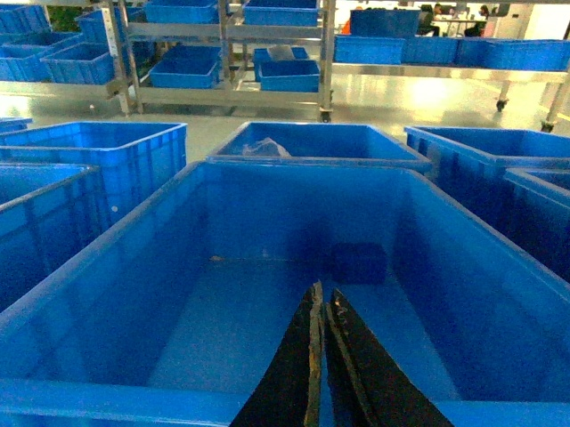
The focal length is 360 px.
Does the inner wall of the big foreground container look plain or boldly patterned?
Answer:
Plain
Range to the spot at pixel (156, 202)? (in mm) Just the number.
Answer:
352
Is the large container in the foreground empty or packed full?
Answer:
Nearly empty
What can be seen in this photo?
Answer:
Several blue bins, metal shelving or racks behind them, a pale floor and a dark pointed gripper part at the bottom.
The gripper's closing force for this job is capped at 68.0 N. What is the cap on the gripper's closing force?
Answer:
68.0 N
